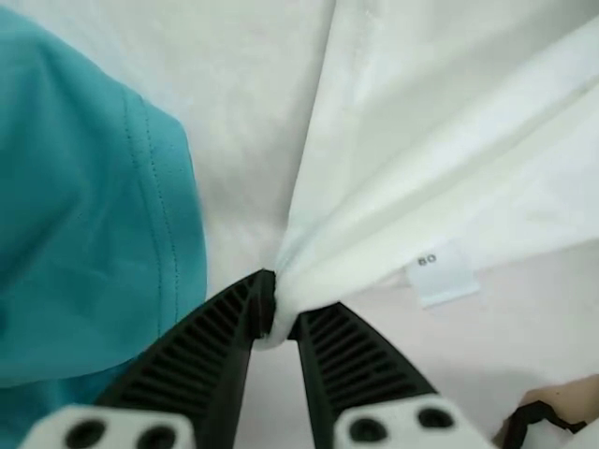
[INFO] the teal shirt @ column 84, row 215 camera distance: 16.8 cm
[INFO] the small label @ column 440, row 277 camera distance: 18.0 cm
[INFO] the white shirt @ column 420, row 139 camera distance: 15.7 cm
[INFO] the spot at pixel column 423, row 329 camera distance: 19.5 cm
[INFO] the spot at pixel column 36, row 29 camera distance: 14.0 cm
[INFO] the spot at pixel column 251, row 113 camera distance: 16.1 cm
